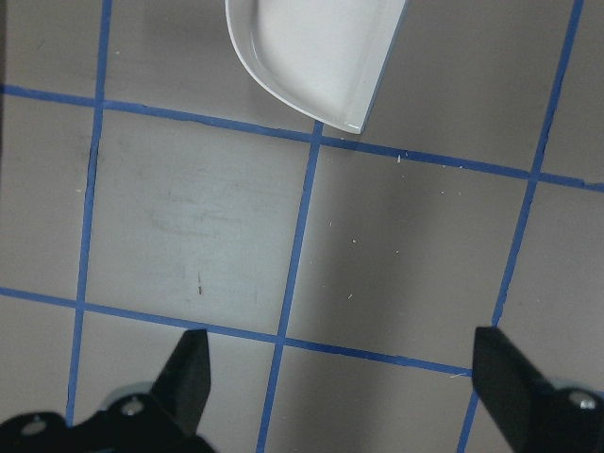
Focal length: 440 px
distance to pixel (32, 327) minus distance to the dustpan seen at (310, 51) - 6.9cm
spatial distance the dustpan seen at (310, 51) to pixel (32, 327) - 45.6cm
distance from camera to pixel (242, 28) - 45.9cm
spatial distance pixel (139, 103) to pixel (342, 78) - 21.9cm
